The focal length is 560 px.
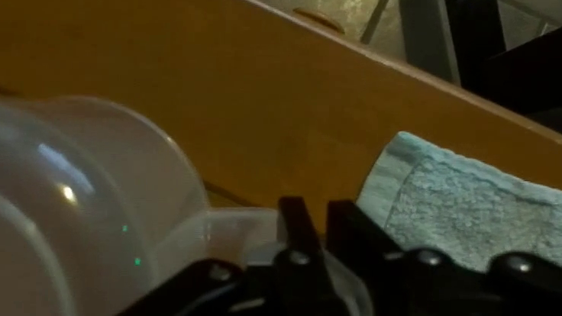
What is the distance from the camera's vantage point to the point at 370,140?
0.254 metres

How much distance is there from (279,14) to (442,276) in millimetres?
162

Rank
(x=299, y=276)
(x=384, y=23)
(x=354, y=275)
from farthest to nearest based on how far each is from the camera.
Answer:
1. (x=384, y=23)
2. (x=354, y=275)
3. (x=299, y=276)

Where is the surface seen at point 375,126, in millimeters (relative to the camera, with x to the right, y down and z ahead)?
(41, -14, 255)

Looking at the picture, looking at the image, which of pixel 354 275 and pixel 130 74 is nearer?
pixel 354 275

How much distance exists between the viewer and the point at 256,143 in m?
0.250

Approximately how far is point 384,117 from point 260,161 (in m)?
0.059

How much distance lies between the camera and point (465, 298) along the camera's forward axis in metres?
0.108

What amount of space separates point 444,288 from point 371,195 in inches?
5.40

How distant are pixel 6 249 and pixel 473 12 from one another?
3.430 feet

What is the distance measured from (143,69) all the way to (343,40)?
90 millimetres

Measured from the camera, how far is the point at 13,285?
120 millimetres

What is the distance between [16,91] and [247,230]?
0.121 meters

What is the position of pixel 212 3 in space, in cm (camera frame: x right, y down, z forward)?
(-3.1, -6.9, 25.0)

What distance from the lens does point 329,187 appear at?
0.825ft

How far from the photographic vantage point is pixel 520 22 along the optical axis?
1.198 meters

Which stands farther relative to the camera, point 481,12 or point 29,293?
point 481,12

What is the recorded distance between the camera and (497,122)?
0.854 feet

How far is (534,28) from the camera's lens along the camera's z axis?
1200mm

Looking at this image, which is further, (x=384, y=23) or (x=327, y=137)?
(x=384, y=23)

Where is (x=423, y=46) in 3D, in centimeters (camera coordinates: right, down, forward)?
(28.7, -22.8, 118.0)

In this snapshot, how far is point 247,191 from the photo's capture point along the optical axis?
0.816 feet

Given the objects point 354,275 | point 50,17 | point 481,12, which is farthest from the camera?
point 481,12
